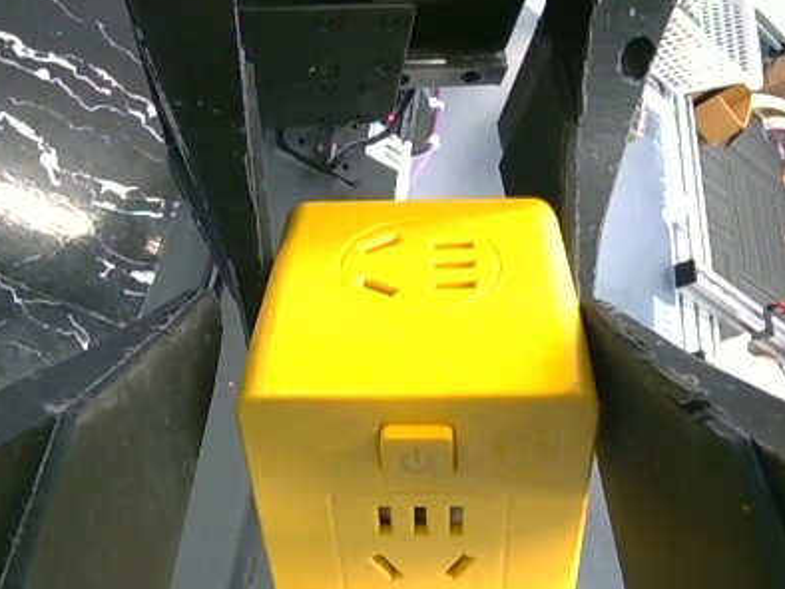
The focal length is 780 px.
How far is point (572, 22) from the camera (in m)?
0.158
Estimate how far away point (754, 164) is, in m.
3.317
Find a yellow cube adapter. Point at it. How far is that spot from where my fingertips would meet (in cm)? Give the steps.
Where the fingertips would meet: pixel (397, 315), depth ≈ 14.9 cm
Yellow cube adapter: pixel (419, 410), depth ≈ 12.1 cm
Forward = object depth - fingertip depth = 12.1 - 14.9 = -2.8 cm
Right of the fingertips ≈ 0.4 cm
Down from the fingertips ≈ 1.1 cm
Total distance = √(forward² + right² + down²) = √((-2.8)² + 0.4² + 1.1²) = 3.0 cm
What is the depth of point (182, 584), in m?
0.403
